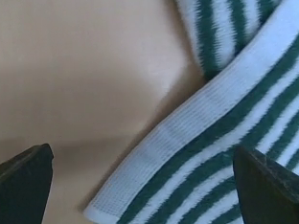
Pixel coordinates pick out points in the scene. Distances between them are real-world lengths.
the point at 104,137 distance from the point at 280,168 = 9 centimeters
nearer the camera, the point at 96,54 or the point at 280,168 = The point at 280,168
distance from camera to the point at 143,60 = 17 centimeters
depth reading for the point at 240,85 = 18 centimeters
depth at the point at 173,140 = 18 centimeters
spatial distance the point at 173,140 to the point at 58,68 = 6 centimeters
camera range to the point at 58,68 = 16 centimeters
